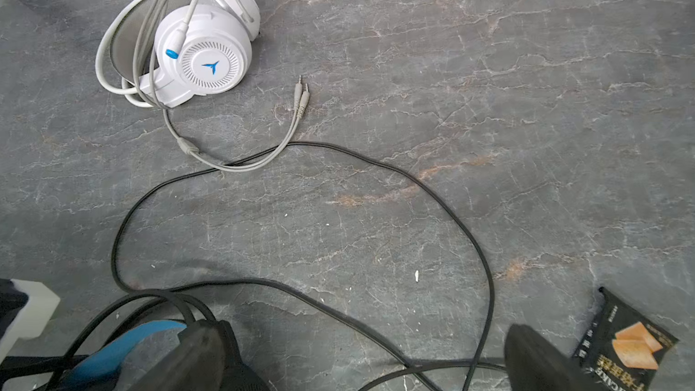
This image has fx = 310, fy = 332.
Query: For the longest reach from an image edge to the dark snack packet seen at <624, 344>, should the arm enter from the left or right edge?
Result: left
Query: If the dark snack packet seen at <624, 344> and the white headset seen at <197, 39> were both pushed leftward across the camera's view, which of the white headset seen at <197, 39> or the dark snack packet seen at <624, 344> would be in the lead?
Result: the white headset
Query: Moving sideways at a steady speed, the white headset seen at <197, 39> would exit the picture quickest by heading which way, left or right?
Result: left
